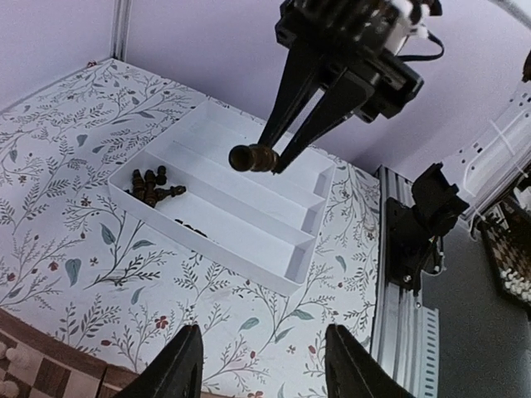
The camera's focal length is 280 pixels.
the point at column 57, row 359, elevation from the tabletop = 1.0 inches
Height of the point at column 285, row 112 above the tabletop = 8.6 inches
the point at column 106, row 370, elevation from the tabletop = 1.0 inches
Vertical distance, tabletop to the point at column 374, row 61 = 10.5 inches
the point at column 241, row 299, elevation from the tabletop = 0.0 inches
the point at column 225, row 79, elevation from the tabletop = 0.9 inches
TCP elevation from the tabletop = 7.7 inches
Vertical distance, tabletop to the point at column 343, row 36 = 10.7 inches
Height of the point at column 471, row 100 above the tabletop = 9.7 inches
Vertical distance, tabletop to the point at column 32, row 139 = 0.0 inches
